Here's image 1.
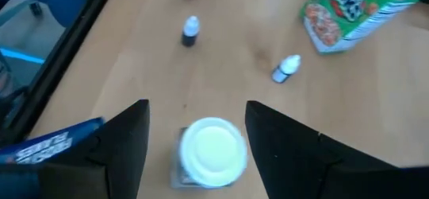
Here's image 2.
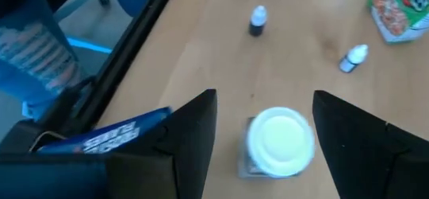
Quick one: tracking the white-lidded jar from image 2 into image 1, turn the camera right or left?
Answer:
left
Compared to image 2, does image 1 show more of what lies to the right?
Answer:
yes
